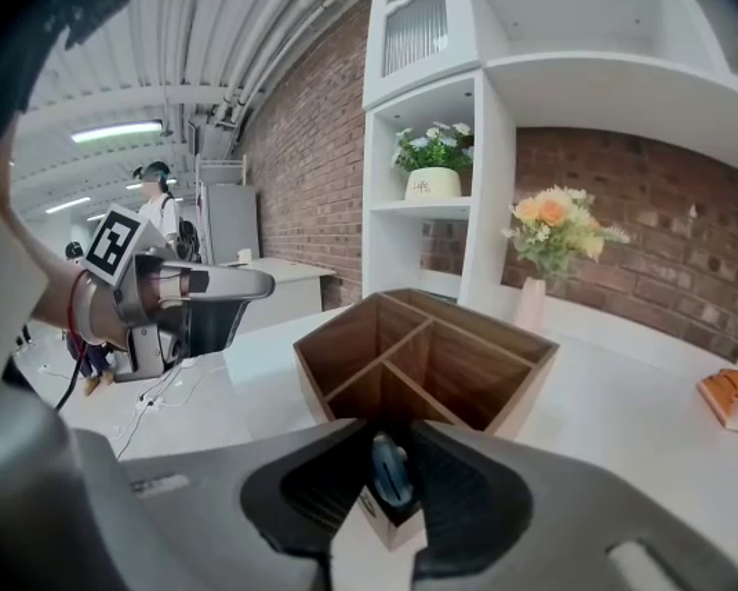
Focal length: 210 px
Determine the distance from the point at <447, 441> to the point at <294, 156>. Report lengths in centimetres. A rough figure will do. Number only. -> 180
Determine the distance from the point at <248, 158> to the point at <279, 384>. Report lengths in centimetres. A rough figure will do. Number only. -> 315
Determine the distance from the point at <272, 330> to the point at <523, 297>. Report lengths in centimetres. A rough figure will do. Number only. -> 53
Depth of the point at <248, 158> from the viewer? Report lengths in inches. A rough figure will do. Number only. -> 91
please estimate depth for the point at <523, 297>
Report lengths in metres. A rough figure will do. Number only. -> 0.37
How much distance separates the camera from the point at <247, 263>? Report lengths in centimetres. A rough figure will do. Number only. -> 161
